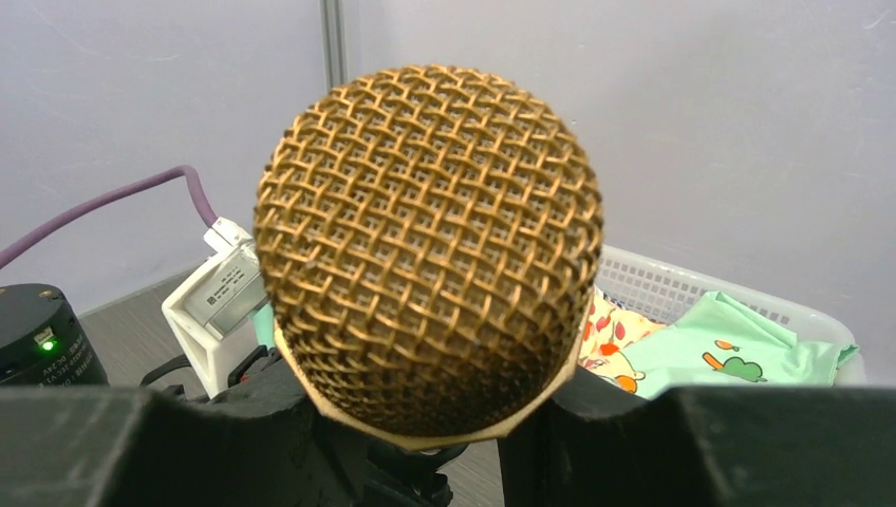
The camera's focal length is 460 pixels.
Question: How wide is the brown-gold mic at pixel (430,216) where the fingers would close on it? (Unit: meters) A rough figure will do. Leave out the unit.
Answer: 0.05

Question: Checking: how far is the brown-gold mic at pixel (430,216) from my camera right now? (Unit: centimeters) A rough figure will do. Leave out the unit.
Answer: 6

